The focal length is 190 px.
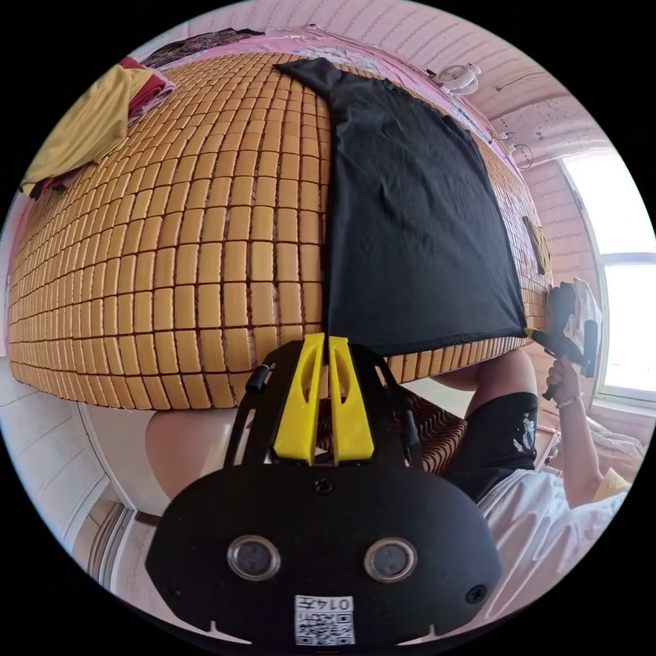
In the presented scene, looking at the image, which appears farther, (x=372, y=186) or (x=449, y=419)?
(x=449, y=419)

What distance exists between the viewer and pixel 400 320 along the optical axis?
221mm

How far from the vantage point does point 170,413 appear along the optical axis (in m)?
0.156

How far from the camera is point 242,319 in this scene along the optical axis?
16.5 centimetres

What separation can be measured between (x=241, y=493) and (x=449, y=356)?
0.995ft

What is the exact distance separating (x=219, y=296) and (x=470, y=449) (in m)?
0.489

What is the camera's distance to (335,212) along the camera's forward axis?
187 mm

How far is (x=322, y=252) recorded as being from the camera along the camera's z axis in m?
0.192

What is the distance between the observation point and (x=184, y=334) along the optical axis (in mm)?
148

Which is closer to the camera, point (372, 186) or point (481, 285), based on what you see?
point (372, 186)

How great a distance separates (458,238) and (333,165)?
231mm

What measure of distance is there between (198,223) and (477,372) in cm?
68.8

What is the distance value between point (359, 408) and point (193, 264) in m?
0.187

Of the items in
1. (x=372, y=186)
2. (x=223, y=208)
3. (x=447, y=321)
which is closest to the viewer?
(x=223, y=208)

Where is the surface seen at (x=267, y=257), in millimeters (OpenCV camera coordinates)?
(-61, -74, 172)

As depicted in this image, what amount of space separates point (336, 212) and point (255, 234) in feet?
0.293

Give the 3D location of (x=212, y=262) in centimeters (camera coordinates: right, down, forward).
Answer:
(-11.2, -6.8, 15.4)

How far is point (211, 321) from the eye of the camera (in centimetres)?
15.6

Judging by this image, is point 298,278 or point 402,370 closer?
point 298,278

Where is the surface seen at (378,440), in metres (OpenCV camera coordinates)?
(0.017, 0.039, 0.063)

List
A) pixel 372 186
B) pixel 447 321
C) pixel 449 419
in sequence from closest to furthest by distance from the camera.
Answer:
pixel 372 186, pixel 447 321, pixel 449 419

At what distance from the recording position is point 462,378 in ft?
1.696

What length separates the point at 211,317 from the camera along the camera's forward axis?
15.6 centimetres
